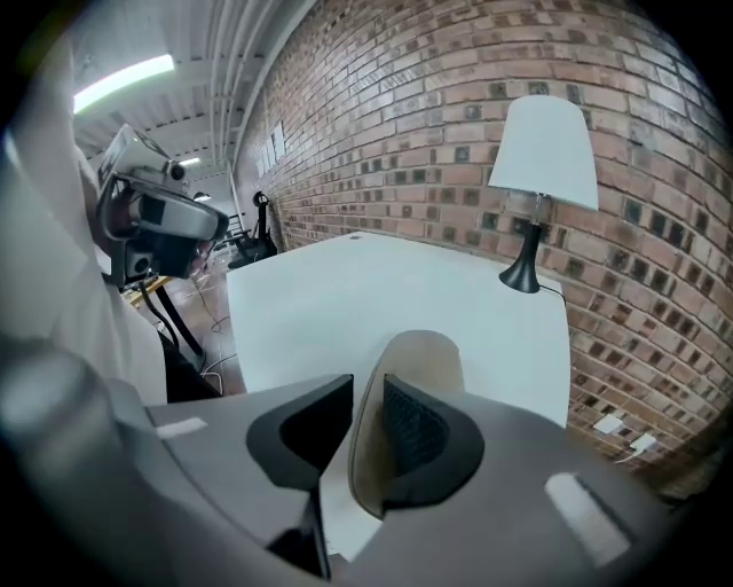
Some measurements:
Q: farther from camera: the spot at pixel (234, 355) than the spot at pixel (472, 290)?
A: yes
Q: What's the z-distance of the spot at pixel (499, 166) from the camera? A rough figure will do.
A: about 9 inches
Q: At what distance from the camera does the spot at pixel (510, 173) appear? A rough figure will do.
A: about 8 inches
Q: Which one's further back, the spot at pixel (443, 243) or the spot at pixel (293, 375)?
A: the spot at pixel (443, 243)
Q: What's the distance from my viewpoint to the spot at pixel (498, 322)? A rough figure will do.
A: about 9 inches
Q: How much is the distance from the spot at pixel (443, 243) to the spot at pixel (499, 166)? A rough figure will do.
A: about 12 inches
